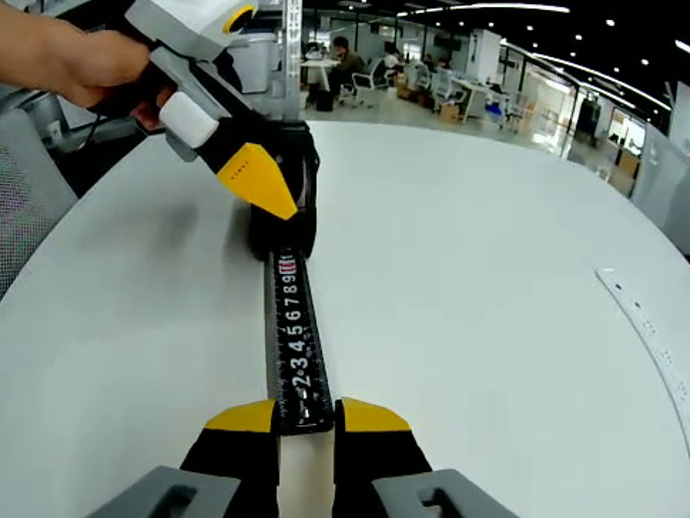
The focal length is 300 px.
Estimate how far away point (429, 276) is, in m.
0.21
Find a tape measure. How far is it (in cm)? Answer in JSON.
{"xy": [300, 387], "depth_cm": 12.0}
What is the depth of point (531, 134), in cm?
373.6
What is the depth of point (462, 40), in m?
4.40
